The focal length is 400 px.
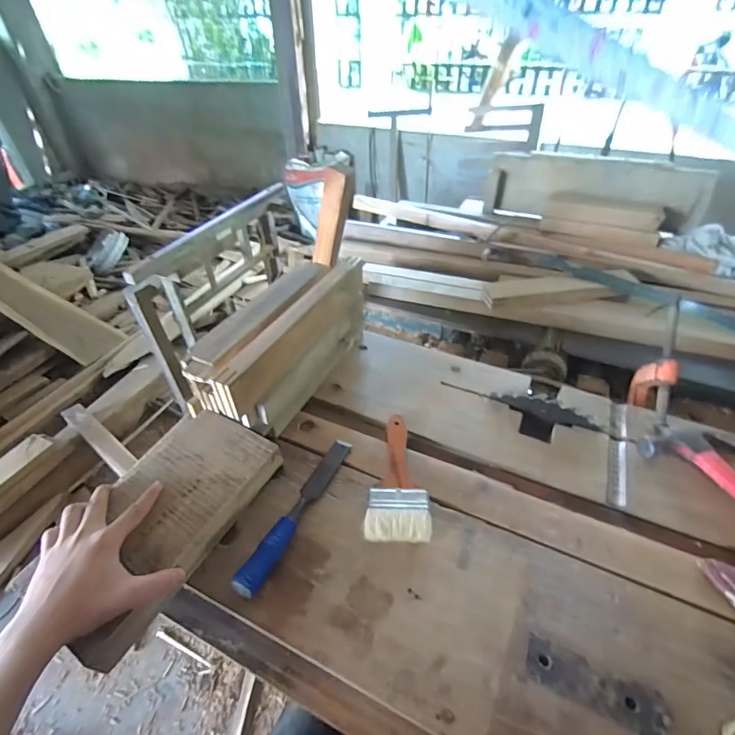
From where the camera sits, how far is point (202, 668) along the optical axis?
1.092 meters

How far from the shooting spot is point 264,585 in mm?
419

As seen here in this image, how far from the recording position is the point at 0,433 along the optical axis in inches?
63.85

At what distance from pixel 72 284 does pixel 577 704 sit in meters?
2.585

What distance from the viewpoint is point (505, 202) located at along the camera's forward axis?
47.34 inches

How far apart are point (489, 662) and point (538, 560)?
0.392ft

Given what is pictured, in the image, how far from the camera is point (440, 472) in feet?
1.718

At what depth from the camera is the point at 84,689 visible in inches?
42.23

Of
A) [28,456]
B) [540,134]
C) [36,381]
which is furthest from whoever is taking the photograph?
[540,134]

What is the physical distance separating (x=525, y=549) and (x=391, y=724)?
0.706ft

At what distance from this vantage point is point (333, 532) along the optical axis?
469mm

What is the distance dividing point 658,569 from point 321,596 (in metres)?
0.363

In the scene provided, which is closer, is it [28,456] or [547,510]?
[547,510]

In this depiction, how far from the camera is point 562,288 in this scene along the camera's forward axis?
860mm

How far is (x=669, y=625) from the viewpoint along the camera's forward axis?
1.309 feet

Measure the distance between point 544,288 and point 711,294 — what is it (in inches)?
14.22

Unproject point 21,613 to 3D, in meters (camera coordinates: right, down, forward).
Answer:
(-0.293, 0.208, 0.340)

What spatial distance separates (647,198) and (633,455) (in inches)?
32.38

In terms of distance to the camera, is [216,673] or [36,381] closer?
[216,673]

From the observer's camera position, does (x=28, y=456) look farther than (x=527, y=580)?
Yes

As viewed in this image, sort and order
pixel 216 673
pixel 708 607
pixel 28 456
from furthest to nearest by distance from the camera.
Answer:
pixel 28 456 > pixel 216 673 > pixel 708 607

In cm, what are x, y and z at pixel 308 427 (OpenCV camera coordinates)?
(-8.7, 8.9, 59.1)

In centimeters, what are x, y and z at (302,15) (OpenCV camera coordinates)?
(-34.3, -184.9, 210.8)
